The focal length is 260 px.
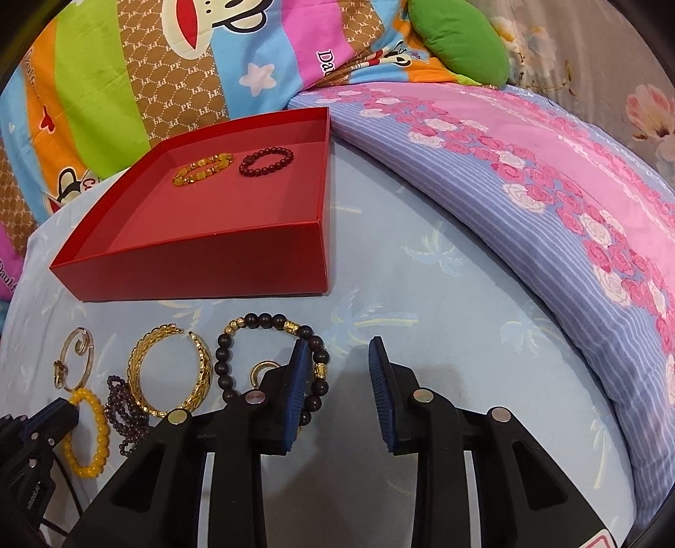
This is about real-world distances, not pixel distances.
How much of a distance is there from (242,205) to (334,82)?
358 millimetres

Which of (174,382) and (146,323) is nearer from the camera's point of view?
(174,382)

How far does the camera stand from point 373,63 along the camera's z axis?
0.386m

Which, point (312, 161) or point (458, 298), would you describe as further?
point (312, 161)

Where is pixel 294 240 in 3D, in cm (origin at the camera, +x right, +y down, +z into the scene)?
(-2.0, -1.9, 11.4)

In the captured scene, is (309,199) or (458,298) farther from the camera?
(309,199)

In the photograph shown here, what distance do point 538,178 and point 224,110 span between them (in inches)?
16.61

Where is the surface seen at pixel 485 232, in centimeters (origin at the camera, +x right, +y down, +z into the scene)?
(9.7, -3.4, 15.2)

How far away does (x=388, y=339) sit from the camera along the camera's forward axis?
5.07 inches

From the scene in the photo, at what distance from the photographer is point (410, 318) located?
0.445 ft

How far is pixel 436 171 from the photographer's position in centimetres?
17.4

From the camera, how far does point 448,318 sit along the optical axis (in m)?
0.133

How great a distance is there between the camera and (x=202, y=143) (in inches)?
10.87

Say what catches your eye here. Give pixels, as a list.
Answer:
- dark bead bracelet (270, 321)

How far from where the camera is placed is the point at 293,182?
229 millimetres

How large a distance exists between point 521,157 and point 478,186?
111mm

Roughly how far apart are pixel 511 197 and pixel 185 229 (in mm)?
261

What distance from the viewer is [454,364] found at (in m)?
0.116
